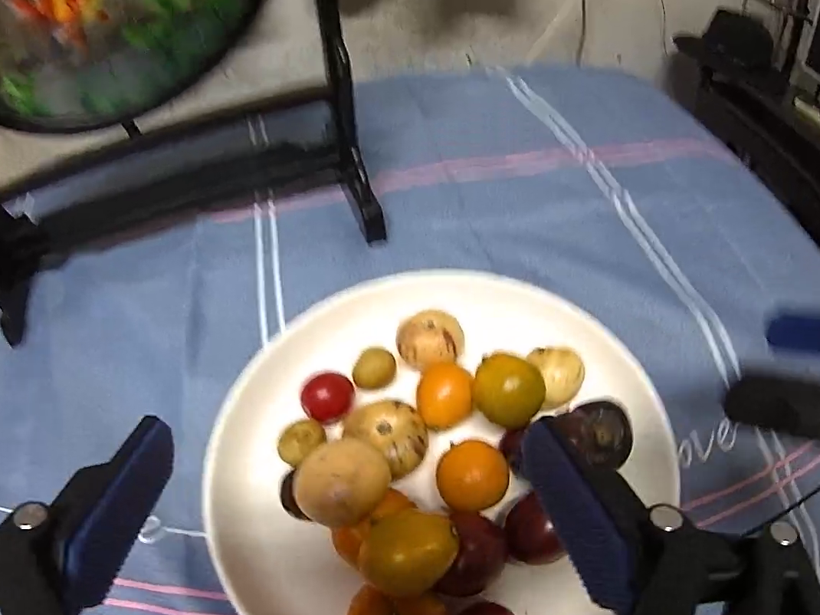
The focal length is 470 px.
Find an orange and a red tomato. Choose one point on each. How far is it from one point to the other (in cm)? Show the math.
Orange: pixel (471, 475), depth ≈ 20.8 cm
Red tomato: pixel (327, 396), depth ≈ 25.5 cm
Difference in the image plane ≈ 7.7 cm
Depth difference = 25.5 - 20.8 = 4.7 cm
Straight-line distance = √(difference in the image plane² + depth difference²) = √(7.7² + 4.7²) = 9.0 cm
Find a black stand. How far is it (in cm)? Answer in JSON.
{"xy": [16, 247], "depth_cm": 36.5}
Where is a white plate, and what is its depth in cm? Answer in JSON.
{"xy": [289, 586], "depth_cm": 20.4}
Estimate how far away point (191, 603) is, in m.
0.201
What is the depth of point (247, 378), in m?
0.264
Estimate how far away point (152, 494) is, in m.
0.095
